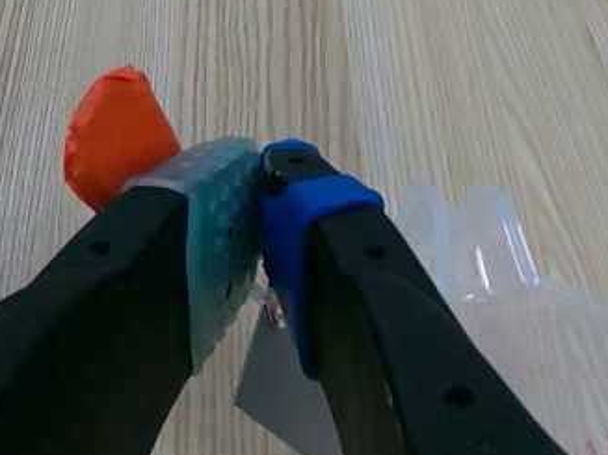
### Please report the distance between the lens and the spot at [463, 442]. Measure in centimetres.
The camera is 6.3 cm from the spot at [463, 442].

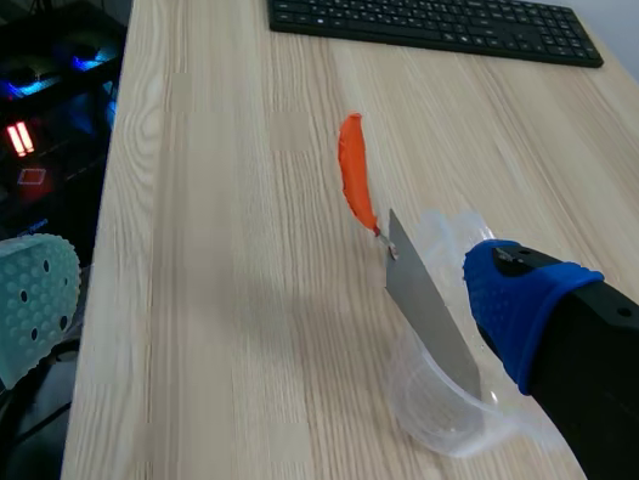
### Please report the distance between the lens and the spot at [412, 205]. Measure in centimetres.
The camera is 37.5 cm from the spot at [412, 205].

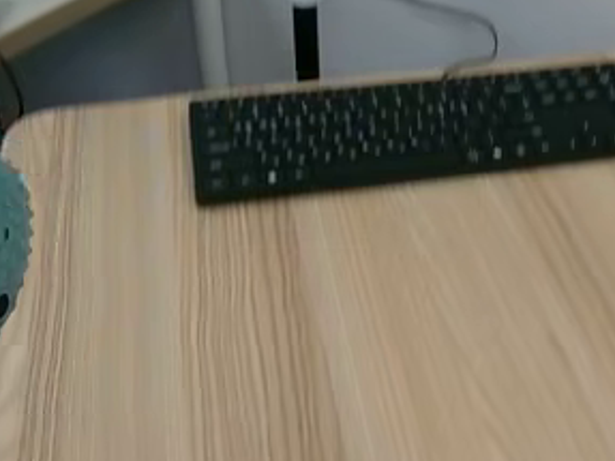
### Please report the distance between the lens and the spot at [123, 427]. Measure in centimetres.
The camera is 47.7 cm from the spot at [123, 427].

